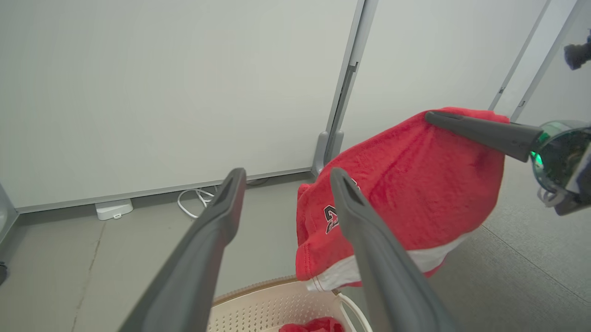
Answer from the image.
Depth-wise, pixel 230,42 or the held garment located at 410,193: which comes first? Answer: held garment located at 410,193
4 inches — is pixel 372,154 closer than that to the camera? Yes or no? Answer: No
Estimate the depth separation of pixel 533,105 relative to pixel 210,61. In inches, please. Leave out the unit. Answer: 22.6
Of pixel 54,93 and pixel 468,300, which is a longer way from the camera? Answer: pixel 54,93
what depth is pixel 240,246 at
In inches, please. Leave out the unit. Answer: 25.6
